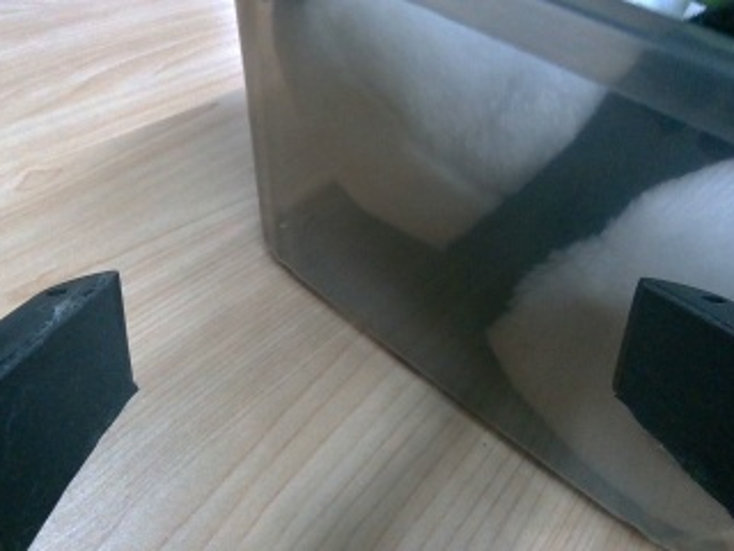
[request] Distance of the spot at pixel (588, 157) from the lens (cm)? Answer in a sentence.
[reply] I'd say 10.5 cm.
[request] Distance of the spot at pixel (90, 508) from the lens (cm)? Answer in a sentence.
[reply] I'd say 13.4 cm.
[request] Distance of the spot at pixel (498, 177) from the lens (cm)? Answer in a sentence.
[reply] I'd say 10.1 cm.
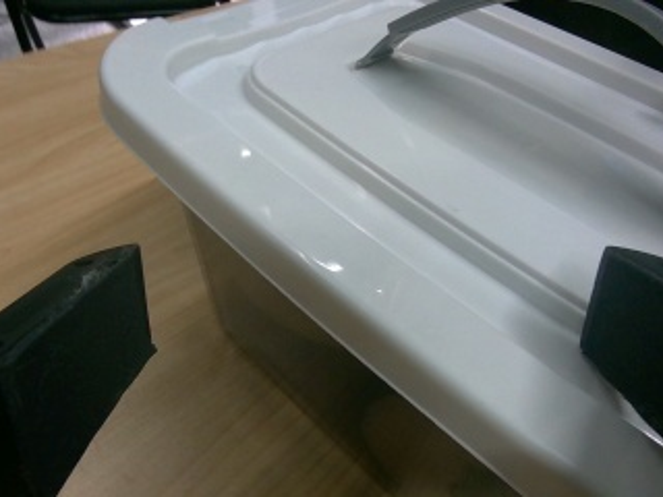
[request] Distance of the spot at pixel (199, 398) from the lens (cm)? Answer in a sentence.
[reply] I'd say 20.3 cm.
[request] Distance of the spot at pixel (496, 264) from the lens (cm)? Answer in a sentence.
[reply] I'd say 10.5 cm.
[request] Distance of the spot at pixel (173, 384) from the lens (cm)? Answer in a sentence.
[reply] I'd say 20.6 cm.
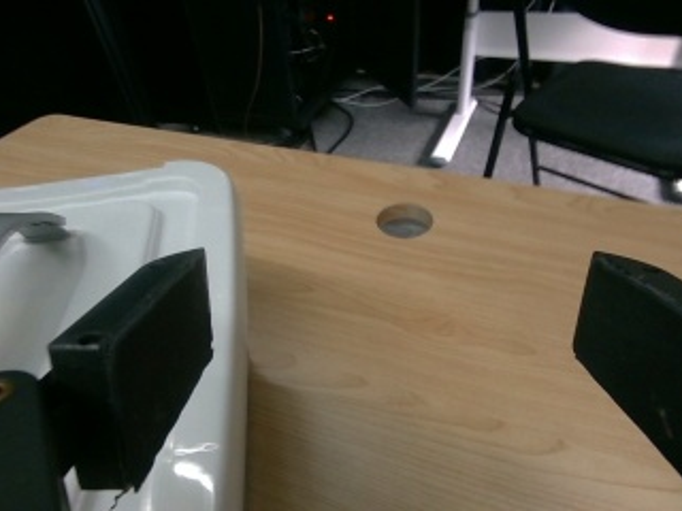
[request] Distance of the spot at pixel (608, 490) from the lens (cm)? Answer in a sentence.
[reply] I'd say 23.3 cm.
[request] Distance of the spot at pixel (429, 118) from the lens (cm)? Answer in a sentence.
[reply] I'd say 187.3 cm.
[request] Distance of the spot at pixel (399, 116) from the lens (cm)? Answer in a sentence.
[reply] I'd say 190.6 cm.
